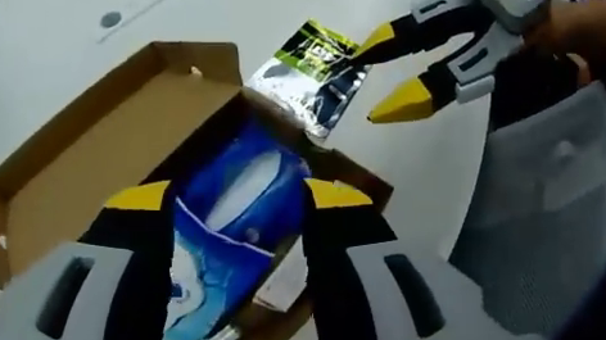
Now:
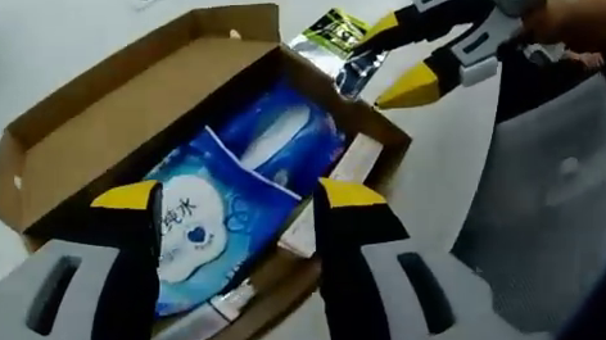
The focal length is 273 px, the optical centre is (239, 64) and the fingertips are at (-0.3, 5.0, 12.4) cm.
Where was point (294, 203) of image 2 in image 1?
[267, 260]
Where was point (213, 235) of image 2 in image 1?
[190, 291]
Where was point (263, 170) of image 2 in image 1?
[233, 228]
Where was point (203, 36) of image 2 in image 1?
[167, 69]
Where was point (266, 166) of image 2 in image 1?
[235, 224]
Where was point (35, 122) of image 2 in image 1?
[10, 175]
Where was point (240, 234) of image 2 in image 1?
[216, 288]
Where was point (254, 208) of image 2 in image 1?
[227, 266]
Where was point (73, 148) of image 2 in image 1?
[50, 200]
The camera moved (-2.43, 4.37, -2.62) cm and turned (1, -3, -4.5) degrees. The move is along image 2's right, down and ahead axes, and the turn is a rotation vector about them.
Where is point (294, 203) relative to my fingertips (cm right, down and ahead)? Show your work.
Same point in image 1: (267, 260)
Lens distortion: too large to triangulate
Depth by eye ≈ 18.7 cm
Right of the camera ≈ 4.2 cm
Down from the camera ≈ 10.6 cm
From the fingertips = (right, down, depth) - fingertips = (4.2, 10.6, 18.7) - (-0.3, 5.0, 12.4) = (4.5, 5.6, 6.3) cm
Between the fingers? no
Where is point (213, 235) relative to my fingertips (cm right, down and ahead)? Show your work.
Same point in image 1: (190, 291)
Lens distortion: too large to triangulate
Depth by eye ≈ 18.2 cm
Right of the camera ≈ -2.0 cm
Down from the camera ≈ 13.3 cm
From the fingertips = (right, down, depth) - fingertips = (-2.0, 13.3, 18.2) - (-0.3, 5.0, 12.4) = (-1.7, 8.3, 5.8) cm
Between the fingers? no
